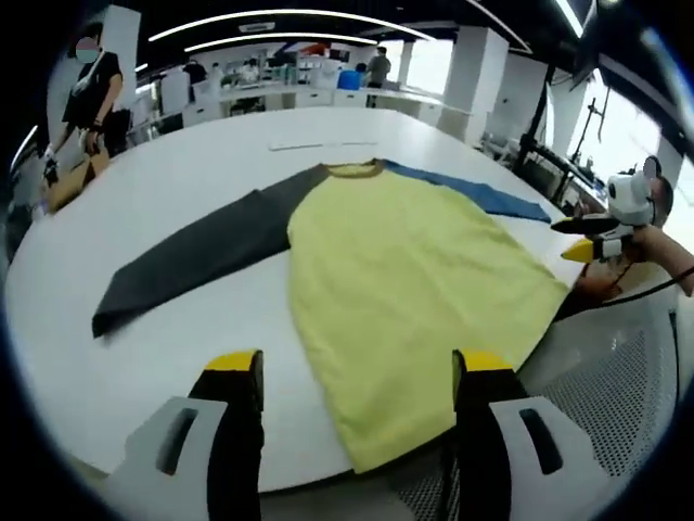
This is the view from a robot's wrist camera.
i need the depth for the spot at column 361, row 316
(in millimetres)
The spot at column 361, row 316 sits about 212 mm away.
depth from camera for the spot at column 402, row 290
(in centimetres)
Maybe 24 cm.
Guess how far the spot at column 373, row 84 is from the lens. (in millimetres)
3139 mm or so.
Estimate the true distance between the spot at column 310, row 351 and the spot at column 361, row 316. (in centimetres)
Around 6 cm, point to point.
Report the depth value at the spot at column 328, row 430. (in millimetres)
About 138 mm from the camera.
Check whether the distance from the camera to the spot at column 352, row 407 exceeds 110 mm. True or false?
true
